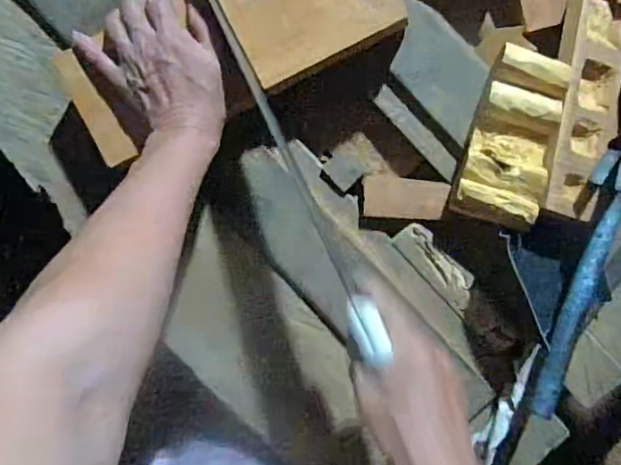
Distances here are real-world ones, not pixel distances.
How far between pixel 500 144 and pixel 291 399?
30.3 centimetres

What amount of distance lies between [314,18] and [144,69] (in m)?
0.140

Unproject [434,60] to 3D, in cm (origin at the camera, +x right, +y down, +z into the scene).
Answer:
(11.6, -16.0, 46.6)

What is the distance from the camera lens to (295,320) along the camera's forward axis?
52.2cm

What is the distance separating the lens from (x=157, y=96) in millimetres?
421

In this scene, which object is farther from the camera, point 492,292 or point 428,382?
point 492,292

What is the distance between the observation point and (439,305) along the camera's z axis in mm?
498

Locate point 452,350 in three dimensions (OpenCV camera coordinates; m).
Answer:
(0.134, 0.108, 0.495)

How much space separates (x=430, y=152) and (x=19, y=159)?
38.5cm

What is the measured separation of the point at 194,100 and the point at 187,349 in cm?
24.9

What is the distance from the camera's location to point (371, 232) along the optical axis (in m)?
0.503

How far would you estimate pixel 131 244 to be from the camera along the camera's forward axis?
0.305 meters

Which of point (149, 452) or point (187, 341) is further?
point (149, 452)

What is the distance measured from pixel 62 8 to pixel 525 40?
434 millimetres

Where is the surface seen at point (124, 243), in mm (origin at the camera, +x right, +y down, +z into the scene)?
(-95, 4, 301)

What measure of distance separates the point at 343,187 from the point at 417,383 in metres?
0.205

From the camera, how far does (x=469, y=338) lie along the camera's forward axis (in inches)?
20.00

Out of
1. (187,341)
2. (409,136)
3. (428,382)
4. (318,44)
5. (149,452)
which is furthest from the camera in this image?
(149,452)

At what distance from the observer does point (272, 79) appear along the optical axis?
0.442m

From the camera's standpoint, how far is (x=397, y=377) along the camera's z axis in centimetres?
35.5

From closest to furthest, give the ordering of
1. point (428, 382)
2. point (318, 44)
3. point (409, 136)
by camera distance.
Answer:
point (428, 382) → point (318, 44) → point (409, 136)

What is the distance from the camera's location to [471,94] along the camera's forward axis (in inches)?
18.35

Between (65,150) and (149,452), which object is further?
(149,452)
